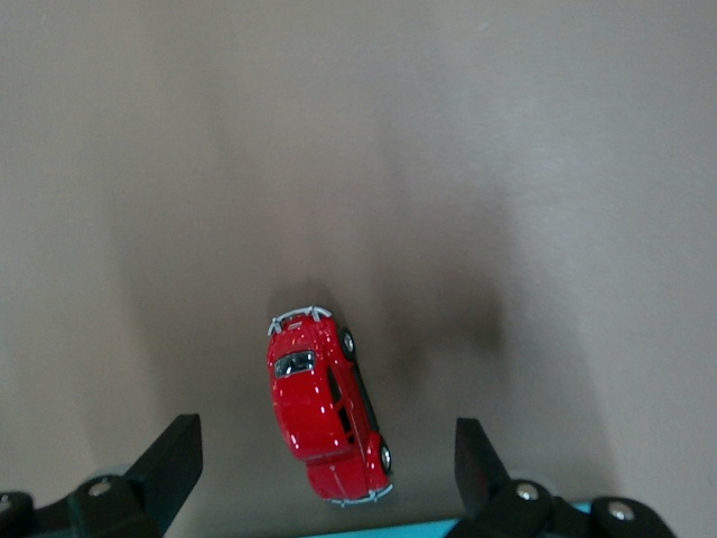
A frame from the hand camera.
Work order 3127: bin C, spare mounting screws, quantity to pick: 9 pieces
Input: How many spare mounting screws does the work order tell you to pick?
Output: 9 pieces
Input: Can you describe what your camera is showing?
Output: A small red toy car sits on a plain greyish surface between two black gripper fingers, with soft shadows around it.
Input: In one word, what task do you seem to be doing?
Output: Grasping
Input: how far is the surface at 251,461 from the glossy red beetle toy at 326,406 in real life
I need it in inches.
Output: 3.8 inches
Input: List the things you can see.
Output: I see a red toy car, two black gripper fingers with silver screws, a strip of bright blue at the bottom edge and a plain greyish surface.
